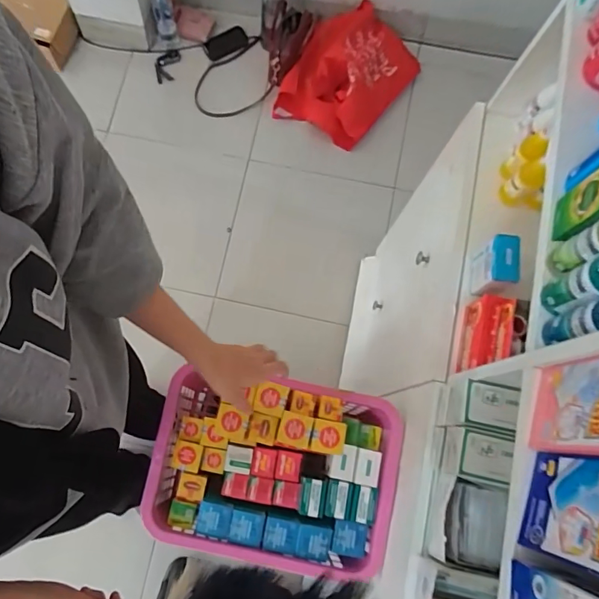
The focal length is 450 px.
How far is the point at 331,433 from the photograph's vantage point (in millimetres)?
699

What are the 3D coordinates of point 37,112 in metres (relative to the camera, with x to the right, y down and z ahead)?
(-0.135, -0.095, 0.228)

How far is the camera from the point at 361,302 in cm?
141.4

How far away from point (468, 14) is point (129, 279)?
1.677m

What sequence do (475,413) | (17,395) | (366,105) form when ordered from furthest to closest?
1. (366,105)
2. (475,413)
3. (17,395)

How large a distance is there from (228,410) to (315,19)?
138.9cm

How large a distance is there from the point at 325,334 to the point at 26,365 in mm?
1202

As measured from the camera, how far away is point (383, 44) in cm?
160.9

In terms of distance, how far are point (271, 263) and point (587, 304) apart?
1.123 m

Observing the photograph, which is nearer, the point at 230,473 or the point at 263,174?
the point at 230,473

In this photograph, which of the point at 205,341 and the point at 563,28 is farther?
the point at 563,28

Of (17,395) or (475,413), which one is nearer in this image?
(17,395)

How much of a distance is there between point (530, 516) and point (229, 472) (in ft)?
1.524

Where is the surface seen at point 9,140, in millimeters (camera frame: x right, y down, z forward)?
(-138, -75, 208)

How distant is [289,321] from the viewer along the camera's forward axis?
1.436 metres

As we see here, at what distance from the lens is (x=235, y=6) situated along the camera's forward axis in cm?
167.1

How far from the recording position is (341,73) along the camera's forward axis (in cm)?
155.2

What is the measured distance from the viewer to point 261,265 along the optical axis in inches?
59.87

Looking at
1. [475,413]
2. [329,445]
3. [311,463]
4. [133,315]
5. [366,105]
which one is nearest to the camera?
[133,315]

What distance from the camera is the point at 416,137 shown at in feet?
5.065

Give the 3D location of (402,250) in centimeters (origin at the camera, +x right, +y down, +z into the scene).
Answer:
(25.7, -11.9, 123.9)

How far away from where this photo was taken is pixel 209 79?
1.649m

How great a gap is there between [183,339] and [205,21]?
1.554 m
